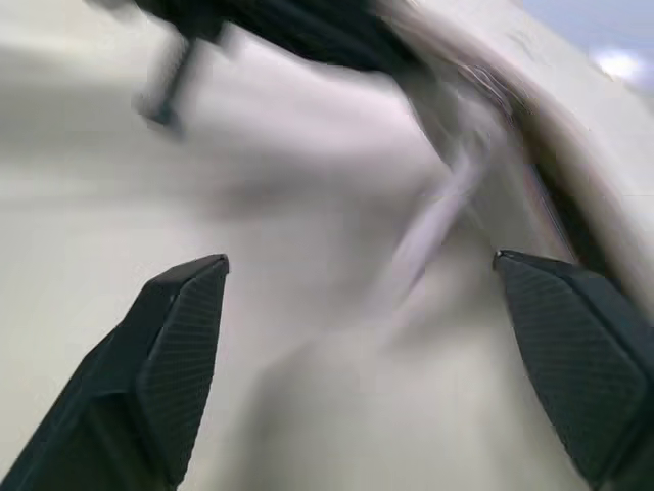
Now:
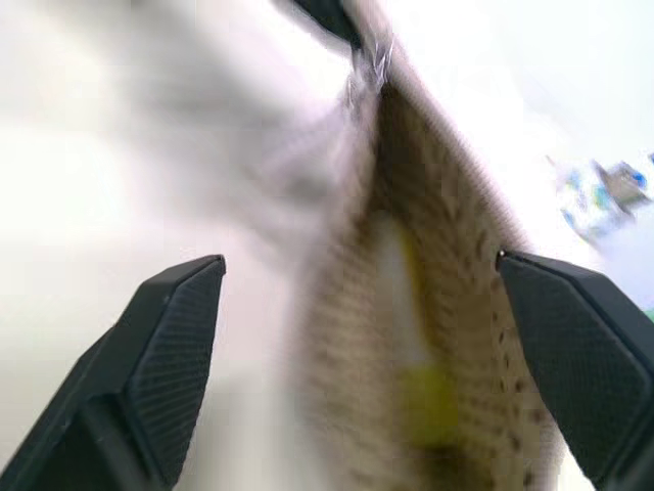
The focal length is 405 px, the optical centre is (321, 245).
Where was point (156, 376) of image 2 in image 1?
on the gripper
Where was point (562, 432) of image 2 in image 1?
on the gripper
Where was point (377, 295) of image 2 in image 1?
hidden
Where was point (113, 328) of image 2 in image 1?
on the gripper
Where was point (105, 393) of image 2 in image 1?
on the gripper
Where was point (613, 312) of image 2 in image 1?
on the gripper
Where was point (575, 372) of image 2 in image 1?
on the gripper
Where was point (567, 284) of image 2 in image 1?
on the gripper
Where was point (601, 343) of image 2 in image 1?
on the gripper
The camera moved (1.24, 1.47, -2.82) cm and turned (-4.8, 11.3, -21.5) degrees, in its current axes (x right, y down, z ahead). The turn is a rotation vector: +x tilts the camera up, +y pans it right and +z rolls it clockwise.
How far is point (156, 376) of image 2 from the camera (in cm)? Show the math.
Same point in image 1: it moves with the camera, so can't triangulate
Depth ~ 6.3 cm
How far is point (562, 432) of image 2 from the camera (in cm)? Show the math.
Same point in image 1: it moves with the camera, so can't triangulate
Depth ~ 7.6 cm
